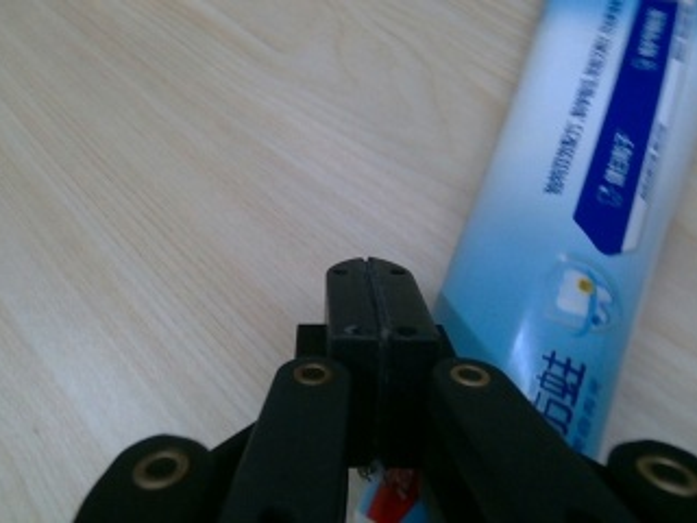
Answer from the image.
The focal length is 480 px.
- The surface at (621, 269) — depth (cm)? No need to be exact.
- 11 cm
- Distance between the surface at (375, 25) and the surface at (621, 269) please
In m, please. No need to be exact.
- 0.12 m
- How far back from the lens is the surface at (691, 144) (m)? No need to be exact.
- 0.13 m
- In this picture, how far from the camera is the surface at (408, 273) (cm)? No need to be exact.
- 10 cm
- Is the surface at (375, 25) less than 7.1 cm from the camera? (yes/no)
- No
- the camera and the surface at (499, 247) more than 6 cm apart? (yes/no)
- Yes
